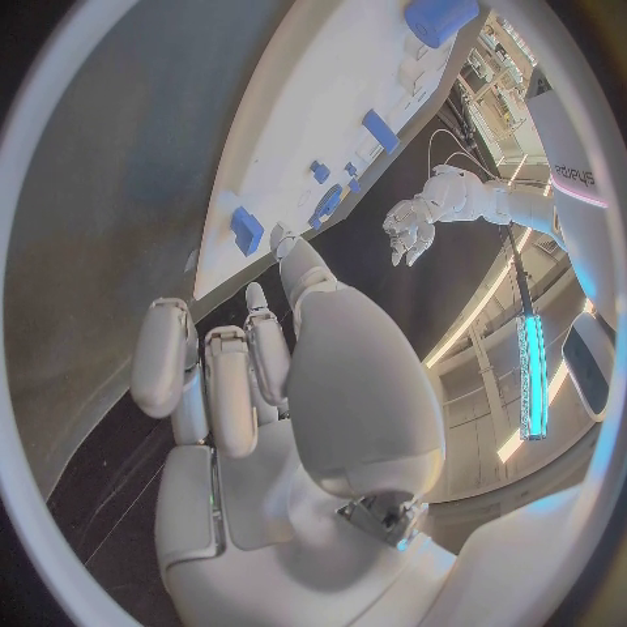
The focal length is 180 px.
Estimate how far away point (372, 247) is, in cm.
101.9
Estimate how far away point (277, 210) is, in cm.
17.5
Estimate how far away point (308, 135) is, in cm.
9.7
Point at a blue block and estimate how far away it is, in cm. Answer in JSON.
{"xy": [247, 229], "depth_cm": 11.9}
